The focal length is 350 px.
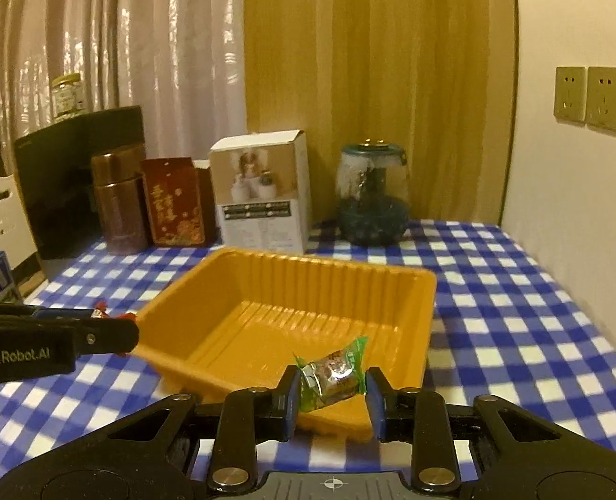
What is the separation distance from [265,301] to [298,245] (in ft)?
0.49

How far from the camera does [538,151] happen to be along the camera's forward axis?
50.1 cm

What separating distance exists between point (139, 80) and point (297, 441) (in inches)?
65.51

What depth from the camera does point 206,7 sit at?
1.24m

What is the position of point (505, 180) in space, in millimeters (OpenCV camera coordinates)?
(396, -152, 627)

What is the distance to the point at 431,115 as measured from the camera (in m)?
0.59

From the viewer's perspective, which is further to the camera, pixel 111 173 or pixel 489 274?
pixel 111 173

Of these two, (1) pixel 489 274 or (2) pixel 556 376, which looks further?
(1) pixel 489 274

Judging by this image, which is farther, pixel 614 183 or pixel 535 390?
pixel 614 183

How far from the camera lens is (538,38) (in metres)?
0.44

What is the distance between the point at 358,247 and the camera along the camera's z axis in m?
0.58

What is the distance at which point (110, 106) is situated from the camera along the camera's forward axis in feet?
4.47

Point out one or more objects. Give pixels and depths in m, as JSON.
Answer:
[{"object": "dark chair", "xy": [80, 168], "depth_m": 0.748}, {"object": "orange tray", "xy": [287, 271], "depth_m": 0.421}, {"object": "green-and-silver wrapped candy", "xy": [334, 372], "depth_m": 0.133}]

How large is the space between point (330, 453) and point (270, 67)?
0.60m

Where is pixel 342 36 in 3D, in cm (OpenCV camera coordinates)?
(5.4, -38.4, 54.5)

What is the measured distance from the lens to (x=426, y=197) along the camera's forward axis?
66.0 centimetres

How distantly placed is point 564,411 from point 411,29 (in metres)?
0.62

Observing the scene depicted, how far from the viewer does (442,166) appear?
0.63 metres
